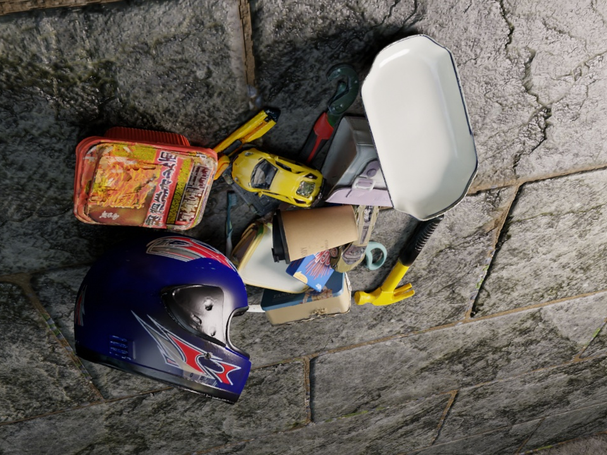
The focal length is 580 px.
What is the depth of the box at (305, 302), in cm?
114.2
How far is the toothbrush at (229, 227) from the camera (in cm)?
101.9
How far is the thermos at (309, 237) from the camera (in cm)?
95.8
